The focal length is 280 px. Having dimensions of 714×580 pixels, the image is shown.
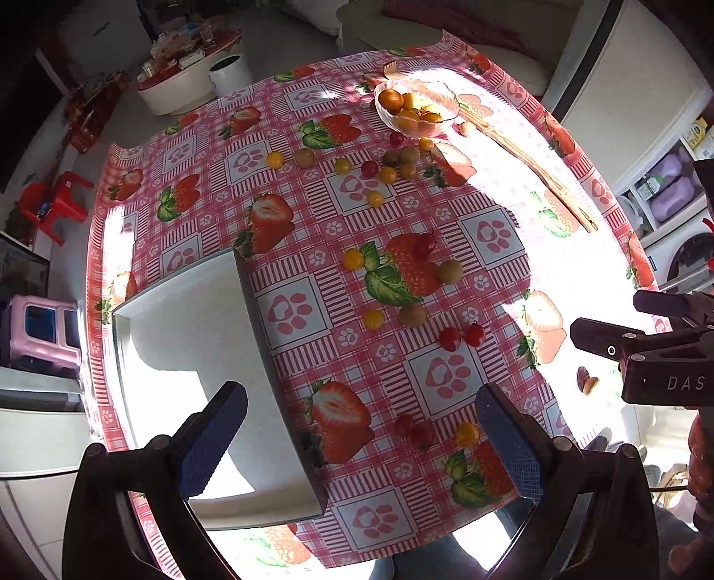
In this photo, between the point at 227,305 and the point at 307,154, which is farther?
the point at 307,154

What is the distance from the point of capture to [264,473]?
0.234 metres

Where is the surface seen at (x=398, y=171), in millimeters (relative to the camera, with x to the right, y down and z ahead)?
(48, -164, 310)

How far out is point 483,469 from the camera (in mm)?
230

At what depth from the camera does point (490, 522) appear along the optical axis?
0.689ft

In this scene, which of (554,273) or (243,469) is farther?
(554,273)

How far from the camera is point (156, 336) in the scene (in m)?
0.274

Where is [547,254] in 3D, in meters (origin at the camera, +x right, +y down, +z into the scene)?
(0.237, -0.063, 0.285)

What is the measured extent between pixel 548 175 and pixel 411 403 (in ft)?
1.236

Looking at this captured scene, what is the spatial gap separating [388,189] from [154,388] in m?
0.380

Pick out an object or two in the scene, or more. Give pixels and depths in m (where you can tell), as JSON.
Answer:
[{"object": "strawberry-print tablecloth", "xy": [446, 375], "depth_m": 0.259}, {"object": "glass bowl", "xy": [449, 94]}, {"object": "white rectangular tray", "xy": [179, 339], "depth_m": 0.273}]

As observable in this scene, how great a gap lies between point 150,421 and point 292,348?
0.219 metres

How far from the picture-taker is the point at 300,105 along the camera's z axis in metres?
0.366

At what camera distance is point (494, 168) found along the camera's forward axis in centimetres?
32.0

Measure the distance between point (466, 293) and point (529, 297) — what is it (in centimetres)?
8.2

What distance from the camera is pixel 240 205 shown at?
0.318 meters

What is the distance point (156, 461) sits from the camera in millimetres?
54

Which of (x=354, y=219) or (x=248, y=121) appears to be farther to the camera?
(x=248, y=121)
